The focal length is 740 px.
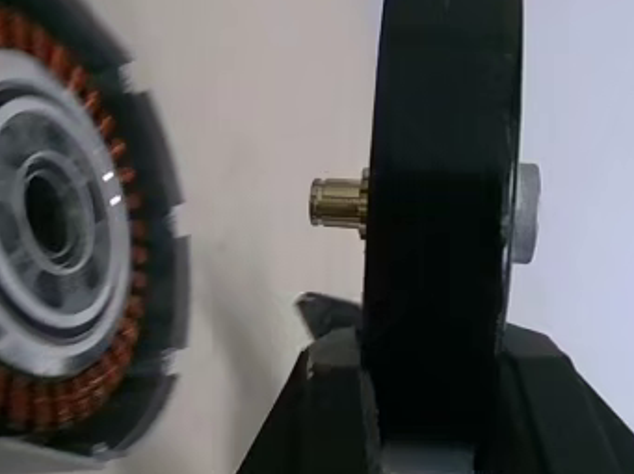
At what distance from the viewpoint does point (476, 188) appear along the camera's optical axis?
7.7 centimetres

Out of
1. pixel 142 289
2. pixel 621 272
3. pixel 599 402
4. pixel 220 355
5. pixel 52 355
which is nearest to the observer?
pixel 599 402

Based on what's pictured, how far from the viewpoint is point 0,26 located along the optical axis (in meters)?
0.13

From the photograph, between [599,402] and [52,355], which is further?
[52,355]

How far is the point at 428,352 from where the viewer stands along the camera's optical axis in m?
0.08

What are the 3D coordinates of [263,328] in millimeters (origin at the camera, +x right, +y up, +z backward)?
(-21, -37, -297)

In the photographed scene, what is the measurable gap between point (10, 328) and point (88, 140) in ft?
0.16

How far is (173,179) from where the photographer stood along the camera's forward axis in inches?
6.96

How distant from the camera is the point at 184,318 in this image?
167mm

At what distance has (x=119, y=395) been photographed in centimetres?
14.6

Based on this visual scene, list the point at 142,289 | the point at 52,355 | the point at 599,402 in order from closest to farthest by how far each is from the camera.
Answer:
the point at 599,402, the point at 52,355, the point at 142,289

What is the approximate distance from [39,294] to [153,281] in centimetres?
4.3

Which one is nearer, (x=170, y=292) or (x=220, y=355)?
(x=170, y=292)

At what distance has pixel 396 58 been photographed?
0.270 feet

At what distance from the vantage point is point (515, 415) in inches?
2.95

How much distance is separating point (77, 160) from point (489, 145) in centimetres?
9.3

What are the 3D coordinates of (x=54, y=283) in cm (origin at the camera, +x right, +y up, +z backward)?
(-4.6, -0.8, -12.9)

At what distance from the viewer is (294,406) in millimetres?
79

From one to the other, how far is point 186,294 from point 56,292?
0.148 feet

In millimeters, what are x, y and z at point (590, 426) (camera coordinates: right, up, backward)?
(27, -19, -72)

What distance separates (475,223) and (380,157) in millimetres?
12
